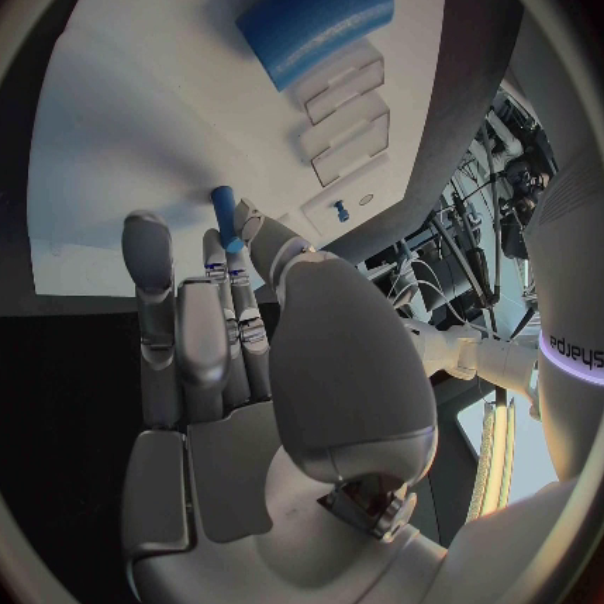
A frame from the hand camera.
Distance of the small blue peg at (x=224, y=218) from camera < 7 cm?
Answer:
Nope.
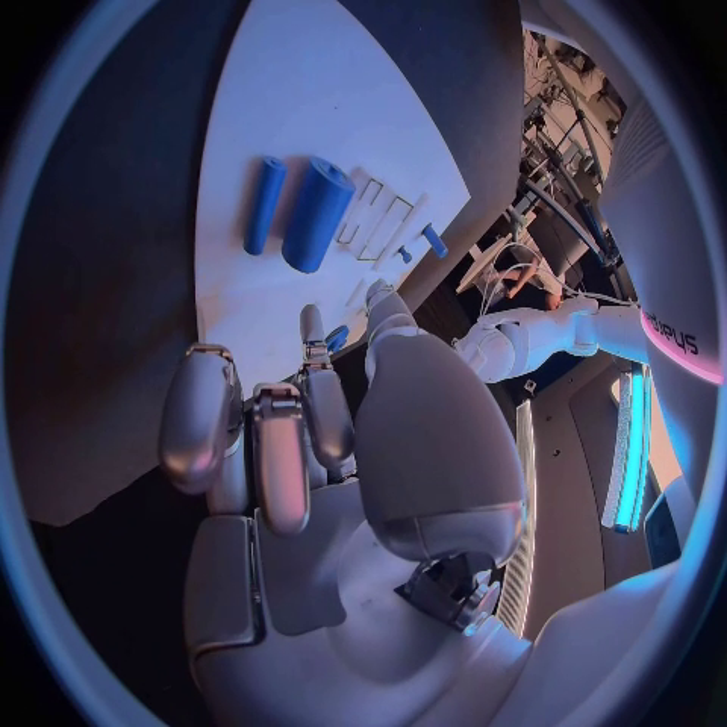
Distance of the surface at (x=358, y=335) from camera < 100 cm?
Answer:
Yep.
